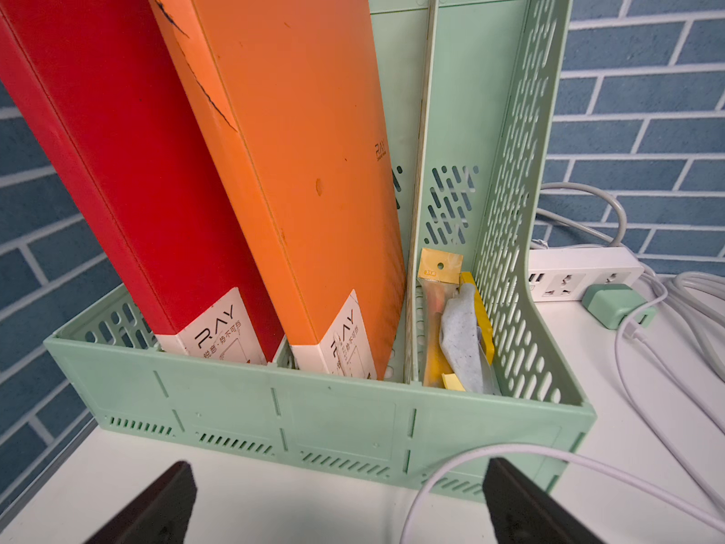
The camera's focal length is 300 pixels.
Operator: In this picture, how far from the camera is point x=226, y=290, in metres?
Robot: Estimated at 0.209 metres.
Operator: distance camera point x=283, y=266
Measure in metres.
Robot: Point x=283, y=266 sits about 0.148 metres away.
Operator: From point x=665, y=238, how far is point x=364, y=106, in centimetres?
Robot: I'd say 45.8 centimetres.
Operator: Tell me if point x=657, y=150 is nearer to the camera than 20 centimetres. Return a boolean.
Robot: False
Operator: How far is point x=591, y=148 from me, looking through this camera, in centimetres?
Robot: Maybe 41.7 centimetres.
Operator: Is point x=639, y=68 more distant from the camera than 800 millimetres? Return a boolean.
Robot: False
